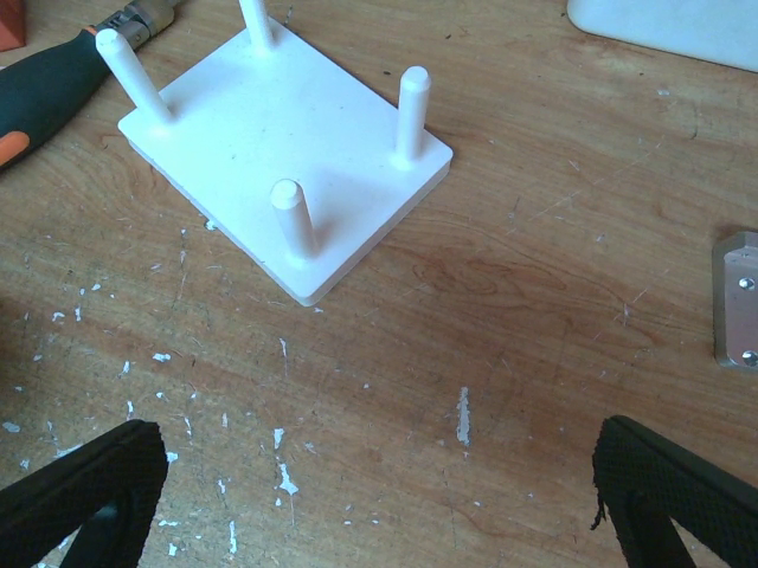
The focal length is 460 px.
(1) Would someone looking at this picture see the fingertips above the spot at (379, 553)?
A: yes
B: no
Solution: A
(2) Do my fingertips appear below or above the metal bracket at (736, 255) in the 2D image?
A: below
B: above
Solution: A
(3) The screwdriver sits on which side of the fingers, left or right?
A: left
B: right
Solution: A
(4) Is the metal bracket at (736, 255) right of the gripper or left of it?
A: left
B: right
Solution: B
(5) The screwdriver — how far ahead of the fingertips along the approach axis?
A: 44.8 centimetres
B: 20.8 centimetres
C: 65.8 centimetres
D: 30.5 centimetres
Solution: B
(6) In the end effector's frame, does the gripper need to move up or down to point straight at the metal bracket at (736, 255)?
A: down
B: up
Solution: A
